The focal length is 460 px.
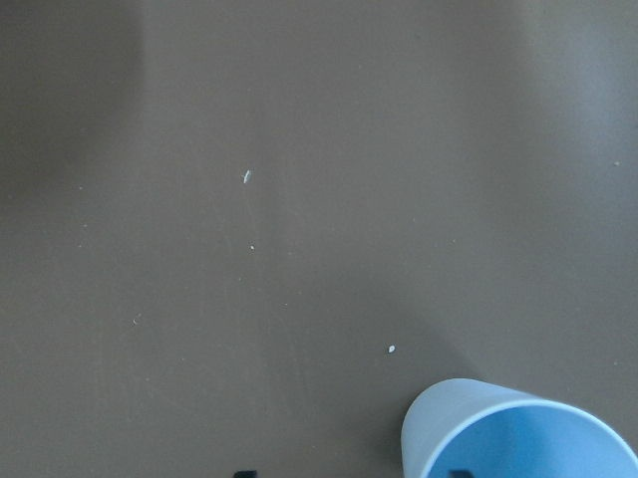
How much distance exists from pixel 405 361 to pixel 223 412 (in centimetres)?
9.3

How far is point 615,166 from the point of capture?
9.40 inches

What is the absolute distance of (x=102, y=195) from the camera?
0.239 meters

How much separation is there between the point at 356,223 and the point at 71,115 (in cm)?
16.1

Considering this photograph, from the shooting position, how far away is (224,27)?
24.8 centimetres

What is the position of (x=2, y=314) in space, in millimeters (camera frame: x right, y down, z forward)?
(-160, 37, 234)

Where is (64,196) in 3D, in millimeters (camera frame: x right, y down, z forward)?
(-132, -23, 240)

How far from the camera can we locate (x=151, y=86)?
0.245m

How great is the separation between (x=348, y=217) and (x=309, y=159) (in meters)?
0.036

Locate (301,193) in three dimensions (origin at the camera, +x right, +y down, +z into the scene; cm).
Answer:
(-0.9, -2.5, 23.9)

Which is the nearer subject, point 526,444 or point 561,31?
point 526,444

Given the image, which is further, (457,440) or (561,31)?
(561,31)

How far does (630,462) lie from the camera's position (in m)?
0.147

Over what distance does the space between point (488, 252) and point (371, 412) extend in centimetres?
9.9

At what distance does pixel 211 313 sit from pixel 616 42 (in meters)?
0.256

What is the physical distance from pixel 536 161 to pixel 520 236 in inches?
1.58

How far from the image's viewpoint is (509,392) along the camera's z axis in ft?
0.586

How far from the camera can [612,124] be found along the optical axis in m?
0.241

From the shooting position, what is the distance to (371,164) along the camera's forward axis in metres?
0.240

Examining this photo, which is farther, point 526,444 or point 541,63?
point 541,63

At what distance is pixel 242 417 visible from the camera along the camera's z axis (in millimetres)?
228
